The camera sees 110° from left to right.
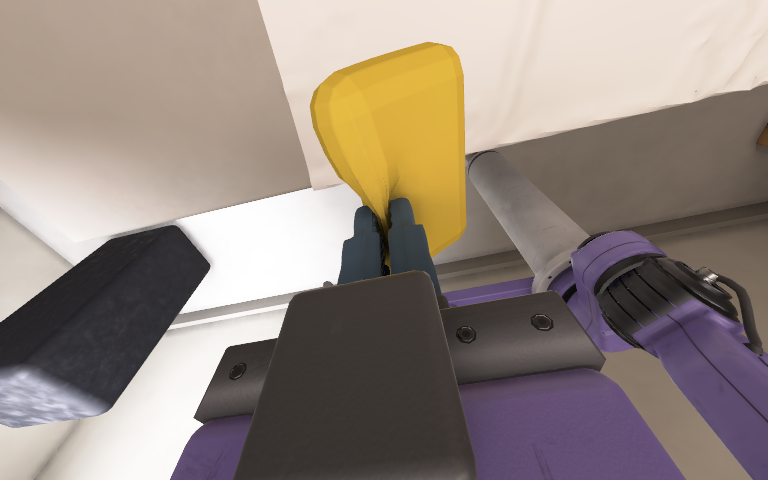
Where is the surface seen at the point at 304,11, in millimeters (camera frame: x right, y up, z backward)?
(-112, 323, -381)

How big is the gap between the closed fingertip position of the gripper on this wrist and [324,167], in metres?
0.40

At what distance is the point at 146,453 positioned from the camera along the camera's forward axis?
1.31m

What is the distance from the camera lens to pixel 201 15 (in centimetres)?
38.1

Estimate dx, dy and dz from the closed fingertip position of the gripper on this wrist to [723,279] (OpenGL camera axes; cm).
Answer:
(30.0, -4.6, -8.2)

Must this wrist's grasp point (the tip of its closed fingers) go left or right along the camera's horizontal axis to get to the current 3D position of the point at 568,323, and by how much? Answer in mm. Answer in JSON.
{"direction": "right", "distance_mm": 41}

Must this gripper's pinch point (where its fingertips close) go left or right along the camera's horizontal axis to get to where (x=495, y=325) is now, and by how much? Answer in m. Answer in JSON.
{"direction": "right", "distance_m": 0.026}

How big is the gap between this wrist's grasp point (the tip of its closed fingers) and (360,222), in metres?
0.03

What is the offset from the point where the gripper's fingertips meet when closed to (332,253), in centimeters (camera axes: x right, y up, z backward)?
(-32.0, -9.4, -150.7)

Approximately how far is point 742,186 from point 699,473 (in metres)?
1.53

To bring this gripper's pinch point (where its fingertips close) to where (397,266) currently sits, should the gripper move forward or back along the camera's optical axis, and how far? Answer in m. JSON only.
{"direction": "back", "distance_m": 0.052}

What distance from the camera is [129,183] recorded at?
0.53m

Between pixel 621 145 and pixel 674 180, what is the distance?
43.3cm

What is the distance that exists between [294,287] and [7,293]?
1.39 meters

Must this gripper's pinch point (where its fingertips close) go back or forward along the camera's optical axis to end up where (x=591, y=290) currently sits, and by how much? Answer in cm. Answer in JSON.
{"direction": "forward", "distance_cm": 16.3}

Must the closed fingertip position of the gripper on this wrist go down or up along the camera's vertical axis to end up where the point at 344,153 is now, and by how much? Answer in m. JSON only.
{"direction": "up", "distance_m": 0.028}

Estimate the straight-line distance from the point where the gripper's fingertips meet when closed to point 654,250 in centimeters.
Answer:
31.5

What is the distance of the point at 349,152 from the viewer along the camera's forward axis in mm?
119

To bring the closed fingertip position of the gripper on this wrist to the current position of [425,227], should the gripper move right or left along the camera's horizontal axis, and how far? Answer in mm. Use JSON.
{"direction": "right", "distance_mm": 24}

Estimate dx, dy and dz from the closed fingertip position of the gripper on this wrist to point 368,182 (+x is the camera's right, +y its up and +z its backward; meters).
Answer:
(-0.009, 0.017, 0.030)
